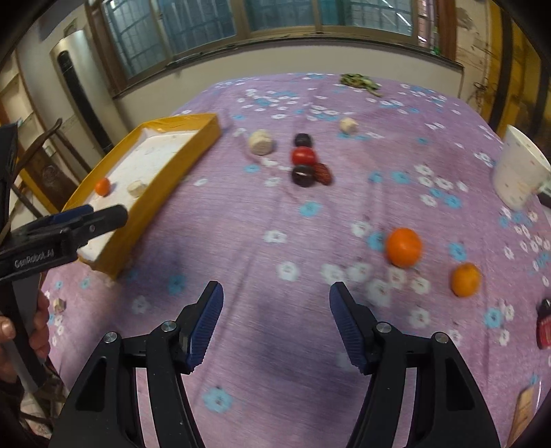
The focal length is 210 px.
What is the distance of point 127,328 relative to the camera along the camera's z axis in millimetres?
162

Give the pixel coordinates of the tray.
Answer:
(193,144)

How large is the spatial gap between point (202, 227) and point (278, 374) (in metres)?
0.164

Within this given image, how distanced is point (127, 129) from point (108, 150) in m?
0.399

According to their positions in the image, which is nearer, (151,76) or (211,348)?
(211,348)

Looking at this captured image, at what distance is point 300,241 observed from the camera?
0.194 metres

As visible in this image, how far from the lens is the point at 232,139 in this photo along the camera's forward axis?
0.327 metres

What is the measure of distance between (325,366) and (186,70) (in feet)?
5.515

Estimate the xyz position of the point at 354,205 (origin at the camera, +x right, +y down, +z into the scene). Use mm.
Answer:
(83, -25, 207)

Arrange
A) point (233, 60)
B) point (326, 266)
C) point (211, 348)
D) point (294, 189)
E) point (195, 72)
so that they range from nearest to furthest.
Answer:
point (211, 348) → point (326, 266) → point (294, 189) → point (233, 60) → point (195, 72)

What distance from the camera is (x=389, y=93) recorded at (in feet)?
1.302

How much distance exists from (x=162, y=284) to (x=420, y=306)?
241 mm

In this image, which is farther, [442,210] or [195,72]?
[195,72]

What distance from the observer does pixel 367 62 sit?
2.733 feet

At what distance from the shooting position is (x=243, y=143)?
30.9cm

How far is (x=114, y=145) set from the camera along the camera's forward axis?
1355 millimetres

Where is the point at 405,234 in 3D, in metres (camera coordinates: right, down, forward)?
(0.109, 0.004, 0.151)

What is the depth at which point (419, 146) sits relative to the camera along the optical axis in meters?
0.254
